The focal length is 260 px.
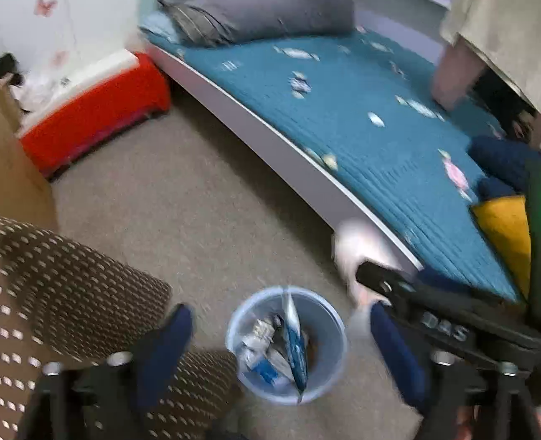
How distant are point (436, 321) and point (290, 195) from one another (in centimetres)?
89.8

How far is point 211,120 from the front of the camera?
48.36 inches

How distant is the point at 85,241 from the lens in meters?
0.837

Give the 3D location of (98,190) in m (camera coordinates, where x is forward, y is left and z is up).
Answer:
(0.967, 0.774, 0.143)

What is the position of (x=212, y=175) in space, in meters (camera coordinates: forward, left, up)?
(1.025, 0.236, 0.182)

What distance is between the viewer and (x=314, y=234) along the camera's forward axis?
0.902m

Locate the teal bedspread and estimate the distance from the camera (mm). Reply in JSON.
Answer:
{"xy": [360, 124], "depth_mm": 586}

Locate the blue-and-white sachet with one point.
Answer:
(293,344)

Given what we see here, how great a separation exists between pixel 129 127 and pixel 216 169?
0.641 metres

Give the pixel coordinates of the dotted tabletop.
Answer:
(26,292)

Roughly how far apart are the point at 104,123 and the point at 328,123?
1.071m

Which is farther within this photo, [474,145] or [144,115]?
[144,115]

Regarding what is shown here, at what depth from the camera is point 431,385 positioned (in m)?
0.057

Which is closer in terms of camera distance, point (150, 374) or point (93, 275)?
point (150, 374)

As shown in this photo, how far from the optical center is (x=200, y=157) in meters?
1.081

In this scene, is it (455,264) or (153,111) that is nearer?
(455,264)

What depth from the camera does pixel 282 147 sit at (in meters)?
0.595

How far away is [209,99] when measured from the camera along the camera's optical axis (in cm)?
80.2

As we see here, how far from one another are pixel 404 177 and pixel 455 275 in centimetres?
23.0

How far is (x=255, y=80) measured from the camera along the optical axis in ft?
2.243
